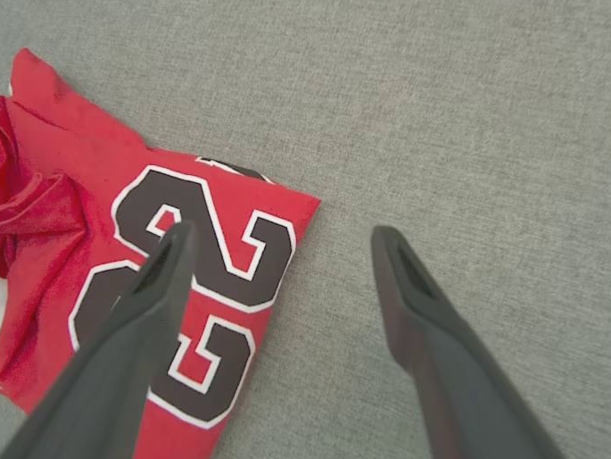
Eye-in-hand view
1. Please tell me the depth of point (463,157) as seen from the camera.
About 19.3 centimetres.
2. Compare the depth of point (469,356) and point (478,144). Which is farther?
Point (478,144).
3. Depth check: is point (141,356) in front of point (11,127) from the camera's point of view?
Yes.
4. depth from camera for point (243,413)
About 20.5 centimetres.
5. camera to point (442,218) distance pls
About 19.1 centimetres.
